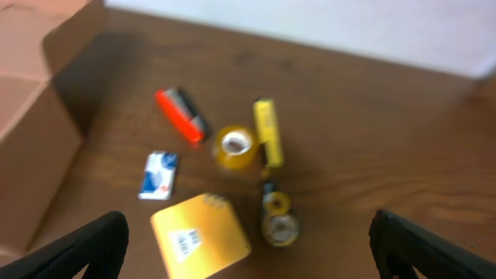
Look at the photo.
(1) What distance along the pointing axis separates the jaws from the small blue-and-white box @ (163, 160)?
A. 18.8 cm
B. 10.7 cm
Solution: A
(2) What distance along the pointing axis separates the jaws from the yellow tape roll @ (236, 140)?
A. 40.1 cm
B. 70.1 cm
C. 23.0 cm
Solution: C
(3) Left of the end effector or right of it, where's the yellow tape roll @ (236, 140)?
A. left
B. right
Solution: A
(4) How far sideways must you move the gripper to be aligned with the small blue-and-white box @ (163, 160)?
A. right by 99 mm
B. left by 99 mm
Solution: B
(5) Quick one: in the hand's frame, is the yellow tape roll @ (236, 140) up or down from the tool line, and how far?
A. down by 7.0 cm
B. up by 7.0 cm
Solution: A
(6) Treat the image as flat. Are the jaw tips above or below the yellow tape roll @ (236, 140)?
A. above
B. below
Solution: B
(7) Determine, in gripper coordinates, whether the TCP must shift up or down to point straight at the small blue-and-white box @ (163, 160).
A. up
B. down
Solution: B
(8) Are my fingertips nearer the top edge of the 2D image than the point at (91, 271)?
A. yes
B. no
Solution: A
